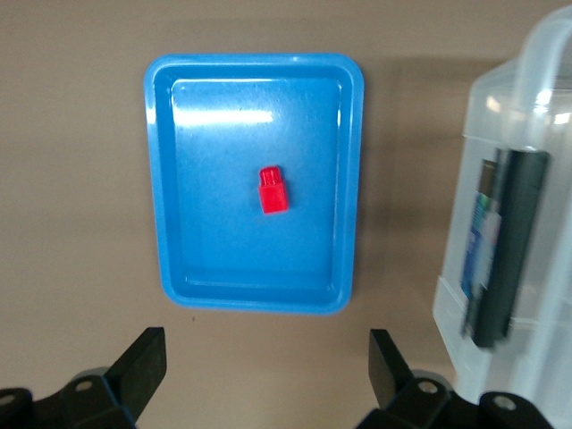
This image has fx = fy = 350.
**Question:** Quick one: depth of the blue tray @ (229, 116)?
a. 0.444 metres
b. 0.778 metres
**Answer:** a

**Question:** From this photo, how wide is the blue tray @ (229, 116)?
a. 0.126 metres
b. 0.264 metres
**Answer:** b

